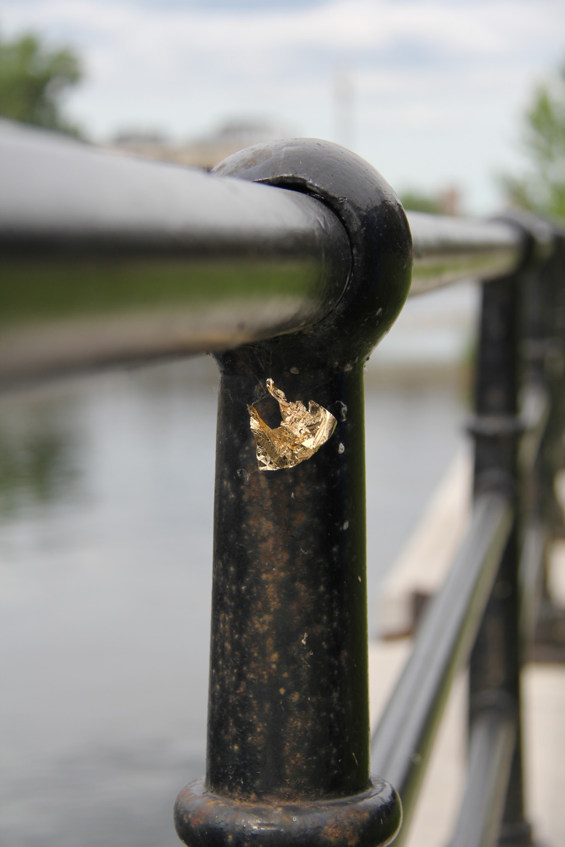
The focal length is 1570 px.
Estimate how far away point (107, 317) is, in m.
0.950
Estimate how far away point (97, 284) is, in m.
0.940
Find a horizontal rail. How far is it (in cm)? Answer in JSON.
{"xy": [461, 250], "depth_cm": 172.1}
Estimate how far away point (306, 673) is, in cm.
120.3
